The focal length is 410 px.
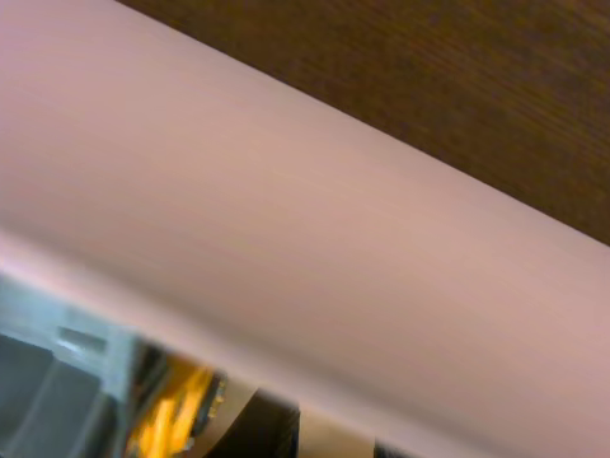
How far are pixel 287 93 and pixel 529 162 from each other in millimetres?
69

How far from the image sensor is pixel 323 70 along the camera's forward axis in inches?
4.33

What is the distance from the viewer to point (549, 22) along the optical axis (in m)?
0.098

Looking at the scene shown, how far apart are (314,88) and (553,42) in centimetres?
6.1

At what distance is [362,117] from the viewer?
0.113 metres

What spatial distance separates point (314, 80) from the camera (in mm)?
111

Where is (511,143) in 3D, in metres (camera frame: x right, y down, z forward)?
(0.056, -0.023, 0.109)

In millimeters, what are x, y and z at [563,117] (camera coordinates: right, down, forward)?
(68, -29, 105)

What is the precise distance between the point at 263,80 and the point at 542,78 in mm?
73

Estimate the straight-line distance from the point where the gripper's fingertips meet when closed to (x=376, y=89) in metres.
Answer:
0.075

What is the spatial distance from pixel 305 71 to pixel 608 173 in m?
0.087

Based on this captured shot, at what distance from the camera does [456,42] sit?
0.103 metres

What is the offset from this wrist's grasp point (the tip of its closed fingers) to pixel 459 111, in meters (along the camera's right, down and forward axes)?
(0.037, -0.066, 0.013)

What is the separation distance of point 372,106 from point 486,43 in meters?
0.032

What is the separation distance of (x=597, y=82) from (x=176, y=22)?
111 mm

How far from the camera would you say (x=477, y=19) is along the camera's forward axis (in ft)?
0.328

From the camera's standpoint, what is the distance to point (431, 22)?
4.01 inches

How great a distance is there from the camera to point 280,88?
114 mm

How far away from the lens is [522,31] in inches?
3.91

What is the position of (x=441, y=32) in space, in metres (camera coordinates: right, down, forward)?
(0.035, -0.050, 0.102)
